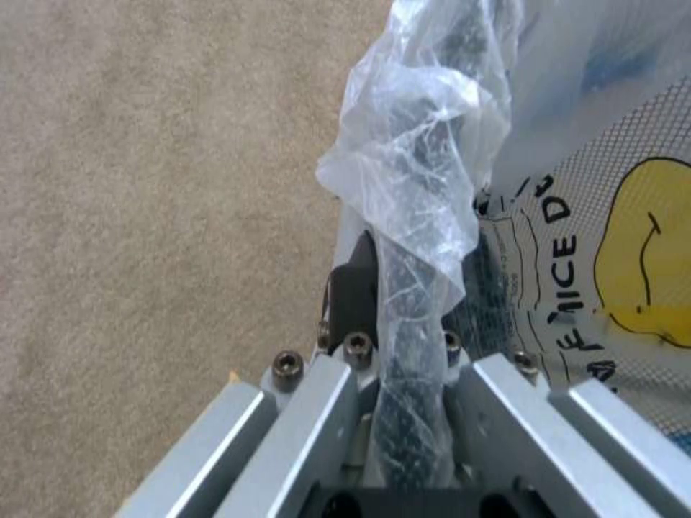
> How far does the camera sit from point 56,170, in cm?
That's 42.1 cm.
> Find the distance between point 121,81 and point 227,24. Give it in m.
It comes to 0.163 m.
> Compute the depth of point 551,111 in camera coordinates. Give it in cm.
Around 21.2 cm.
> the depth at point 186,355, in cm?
Its depth is about 38.1 cm.
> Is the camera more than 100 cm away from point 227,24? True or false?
false
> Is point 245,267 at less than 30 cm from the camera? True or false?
false
